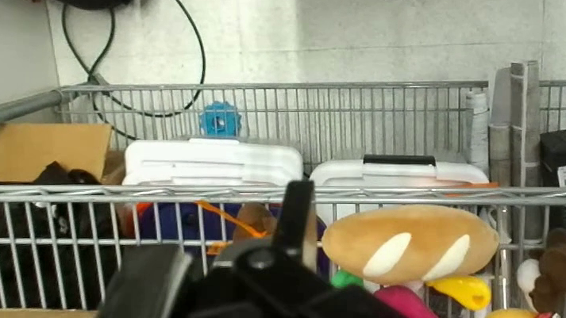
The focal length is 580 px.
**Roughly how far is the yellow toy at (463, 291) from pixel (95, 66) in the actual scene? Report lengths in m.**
Measured in 3D, the distance from the yellow toy at (463, 291) to pixel (95, 66) is 1.008 m.

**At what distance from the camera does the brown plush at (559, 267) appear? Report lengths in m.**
The camera sees the brown plush at (559, 267) at a depth of 0.433 m.

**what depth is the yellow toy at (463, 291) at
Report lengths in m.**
From where the picture was taken, the yellow toy at (463, 291) is about 0.482 m away.

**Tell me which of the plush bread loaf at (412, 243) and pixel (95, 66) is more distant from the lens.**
Of the two, the plush bread loaf at (412, 243) and pixel (95, 66), the farther is pixel (95, 66).

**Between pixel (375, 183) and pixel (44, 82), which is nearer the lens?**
Depth-wise, of pixel (44, 82) and pixel (375, 183), the nearer is pixel (375, 183).

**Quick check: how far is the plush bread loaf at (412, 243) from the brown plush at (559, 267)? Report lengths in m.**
The plush bread loaf at (412, 243) and the brown plush at (559, 267) are 0.118 m apart.

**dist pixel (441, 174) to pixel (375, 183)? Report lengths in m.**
In the real scene, pixel (441, 174) and pixel (375, 183) are separated by 0.106 m, point to point.

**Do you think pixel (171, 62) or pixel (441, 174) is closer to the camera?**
Of pixel (171, 62) and pixel (441, 174), the one in front from the camera's view is pixel (441, 174).

